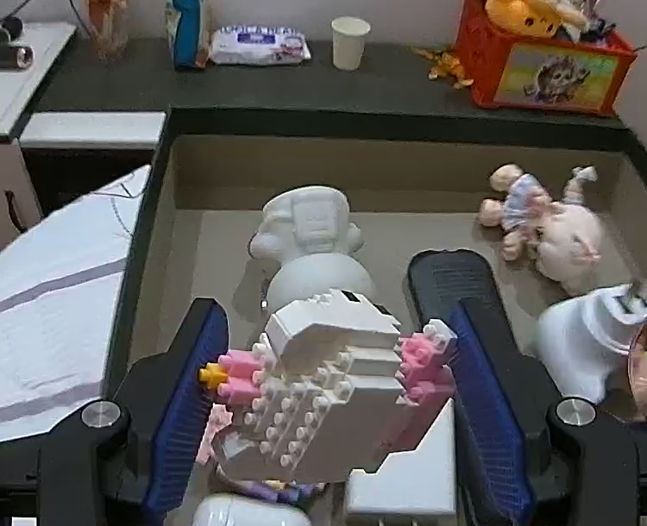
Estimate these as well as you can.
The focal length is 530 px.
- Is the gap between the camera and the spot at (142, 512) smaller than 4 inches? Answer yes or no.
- yes
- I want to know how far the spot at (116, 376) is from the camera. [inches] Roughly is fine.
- approx. 7 inches
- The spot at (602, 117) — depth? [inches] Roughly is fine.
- approx. 39 inches
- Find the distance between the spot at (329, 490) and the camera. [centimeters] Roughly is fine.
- approx. 20 centimeters
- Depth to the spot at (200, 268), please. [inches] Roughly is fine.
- approx. 10 inches
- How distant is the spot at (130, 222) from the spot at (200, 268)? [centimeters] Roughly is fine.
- approx. 5 centimeters
